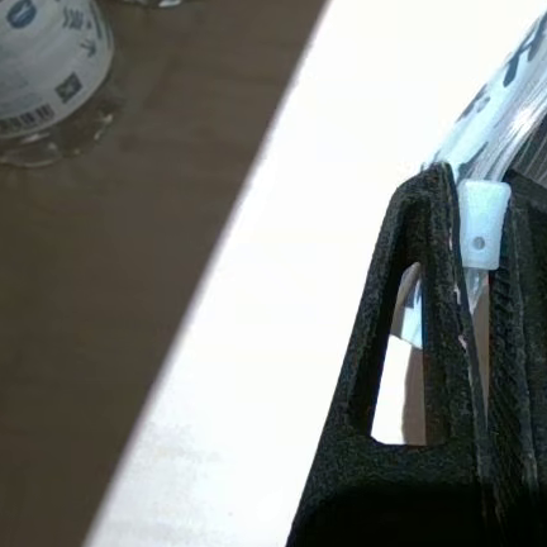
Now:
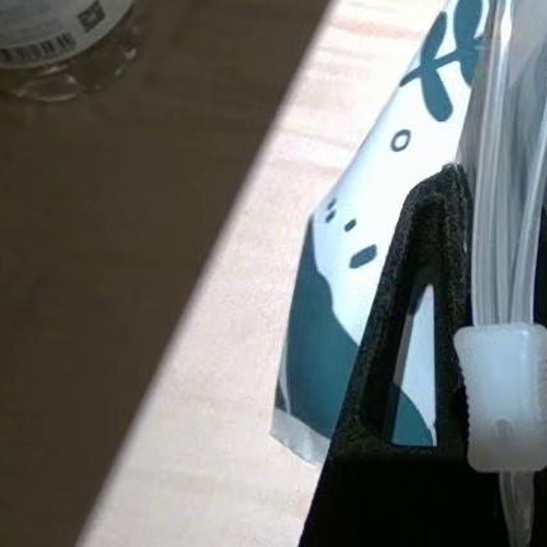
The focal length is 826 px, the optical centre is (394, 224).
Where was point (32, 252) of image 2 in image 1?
[16, 313]
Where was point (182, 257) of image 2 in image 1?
[160, 315]
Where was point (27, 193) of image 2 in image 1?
[10, 256]
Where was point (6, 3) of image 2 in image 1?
out of view
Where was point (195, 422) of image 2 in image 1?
[173, 474]
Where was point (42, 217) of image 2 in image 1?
[25, 279]
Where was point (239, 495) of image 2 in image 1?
[215, 544]
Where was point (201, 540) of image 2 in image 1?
out of view
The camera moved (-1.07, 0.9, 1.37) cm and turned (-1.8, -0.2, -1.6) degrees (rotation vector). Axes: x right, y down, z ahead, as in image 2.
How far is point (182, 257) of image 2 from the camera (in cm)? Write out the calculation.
Match in image 1: (160, 315)
Lens distortion: small
With the camera's turn undone = (160, 315) rotated by (1.8, 0.2, 1.6) degrees = (162, 282)
Parallax in y = 282 - 257 = 25 px
Pixels from centre = 282 - 224 = 58 px
Depth = (focal length · move down - pixels from centre · move ahead) / parallax = (826 · 0.9 - 58 · 1.37) / 25 = (743.4 - 79.46) / 25 = 663.94 / 25 = 26.6 cm
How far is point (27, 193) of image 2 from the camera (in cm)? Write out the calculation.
Match in image 1: (10, 256)
Lens distortion: small
With the camera's turn undone = (10, 256) rotated by (1.8, 0.2, 1.6) degrees = (13, 219)
Parallax in y = 219 - 193 = 26 px
Pixels from centre = 219 - 224 = -5 px
Depth = (focal length · move down - pixels from centre · move ahead) / parallax = (826 · 0.9 - (-5) · 1.37) / 26 = (743.4 - (-6.85)) / 26 = 750.25 / 26 = 28.9 cm
